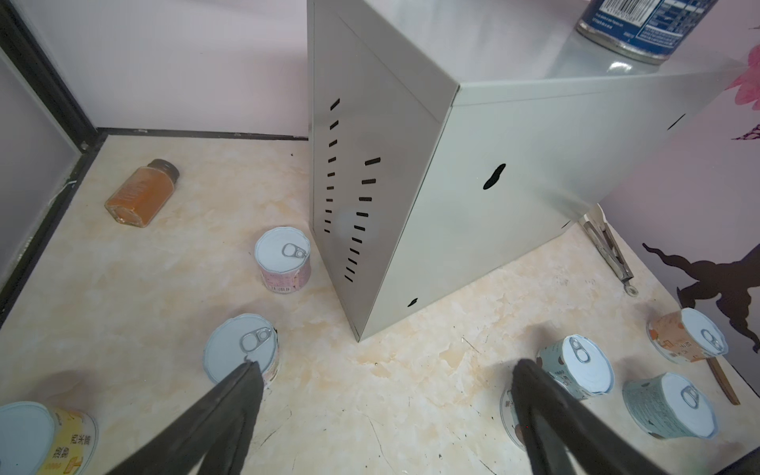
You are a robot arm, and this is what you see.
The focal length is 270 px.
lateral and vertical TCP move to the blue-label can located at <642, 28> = 0.218 m to the right, then 0.126 m up
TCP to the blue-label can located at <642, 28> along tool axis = 0.202 m
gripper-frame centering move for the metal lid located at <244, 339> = 0.157 m to the left, then 0.156 m down
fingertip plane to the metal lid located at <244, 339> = 0.158 m
